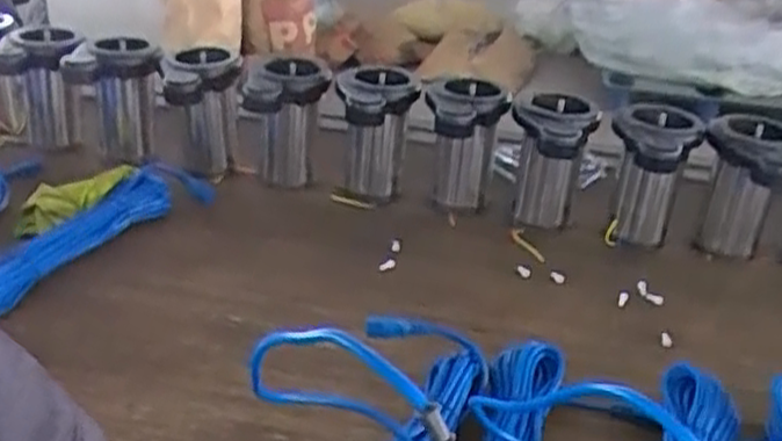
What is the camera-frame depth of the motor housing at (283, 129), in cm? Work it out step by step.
Edges: (292, 54), (268, 185)
Physical size across the line of sight ≈ 21.1 cm
Apparent size = sqrt((292 - 268)^2 + (185 - 54)^2) = 133 px
Focal length ≈ 830 px
Distance = focal length * physical size / apparent size = 830 * 21.1 / 133 = 131.7 cm
